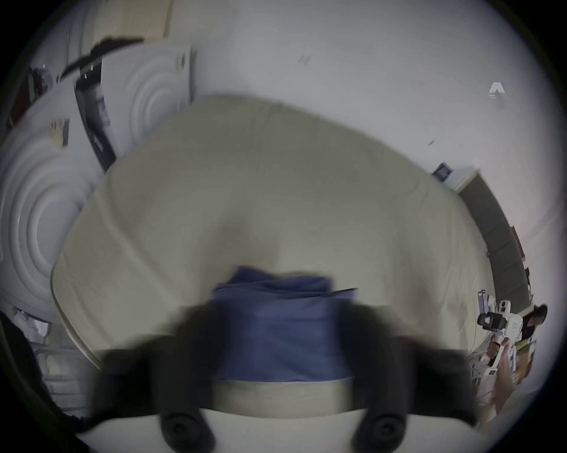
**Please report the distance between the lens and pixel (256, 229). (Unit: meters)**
roughly 0.370 m

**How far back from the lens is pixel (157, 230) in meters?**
roughly 0.312 m

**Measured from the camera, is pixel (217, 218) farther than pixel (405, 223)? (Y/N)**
N

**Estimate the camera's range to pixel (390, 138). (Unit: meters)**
roughly 0.830 m

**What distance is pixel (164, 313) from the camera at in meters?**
roughly 0.220 m

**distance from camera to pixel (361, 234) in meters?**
roughly 0.423 m

